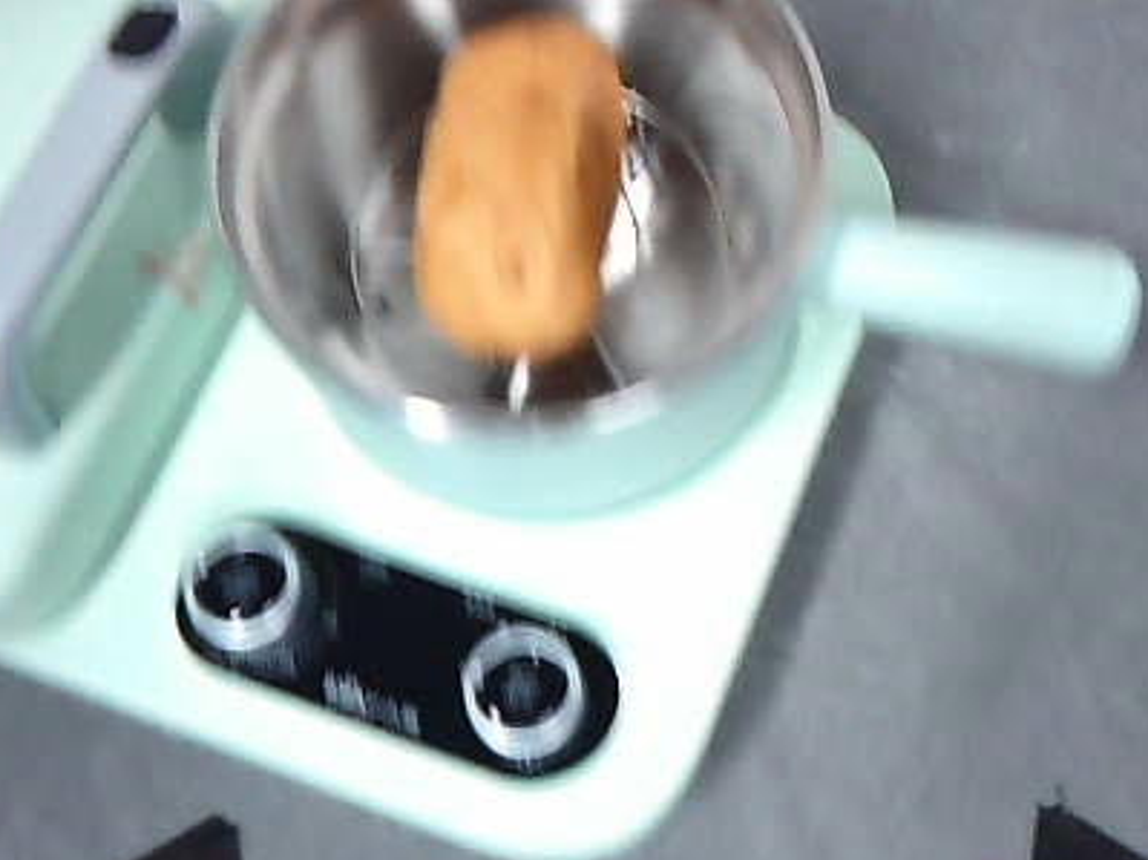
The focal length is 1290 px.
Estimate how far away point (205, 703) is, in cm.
37.3
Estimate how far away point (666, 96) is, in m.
0.353
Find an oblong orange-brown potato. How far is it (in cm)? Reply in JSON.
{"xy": [527, 125], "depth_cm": 31.9}
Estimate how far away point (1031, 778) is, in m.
0.416
